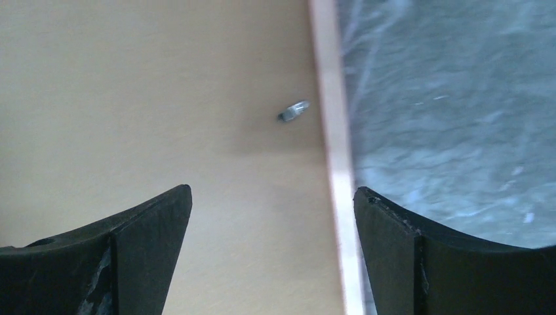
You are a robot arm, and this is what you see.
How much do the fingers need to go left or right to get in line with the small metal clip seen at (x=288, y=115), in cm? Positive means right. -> +0.9
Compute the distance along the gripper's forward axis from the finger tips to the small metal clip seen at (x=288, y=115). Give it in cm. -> 7.1
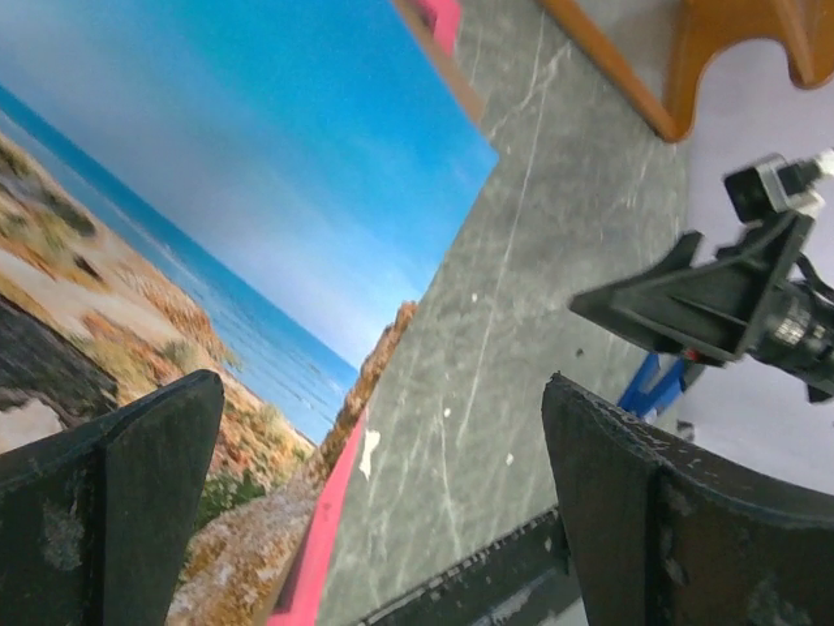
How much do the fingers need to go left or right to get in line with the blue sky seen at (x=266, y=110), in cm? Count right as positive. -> -6.5
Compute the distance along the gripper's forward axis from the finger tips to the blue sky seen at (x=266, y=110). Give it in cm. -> 18.4
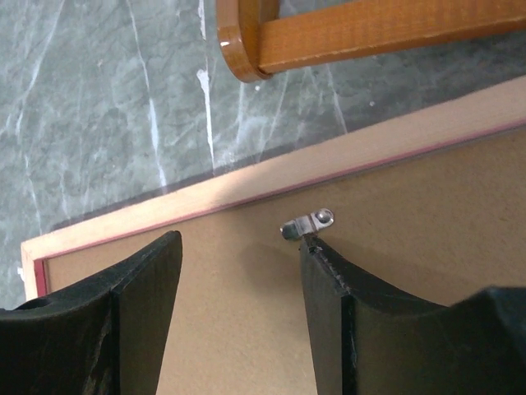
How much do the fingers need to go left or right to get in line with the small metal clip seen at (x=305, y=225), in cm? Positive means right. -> +2.8
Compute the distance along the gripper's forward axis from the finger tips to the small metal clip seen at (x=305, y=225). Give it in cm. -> 1.0
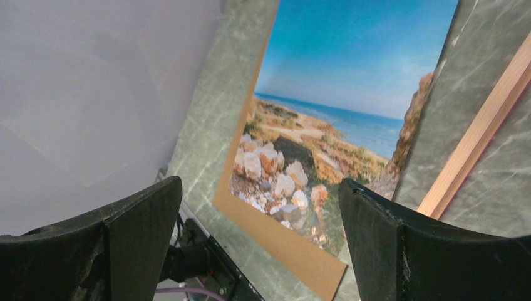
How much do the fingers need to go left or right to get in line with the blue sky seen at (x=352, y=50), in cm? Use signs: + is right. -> +12.5
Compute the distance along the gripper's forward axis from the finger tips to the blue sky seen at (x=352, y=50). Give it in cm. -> 28.5
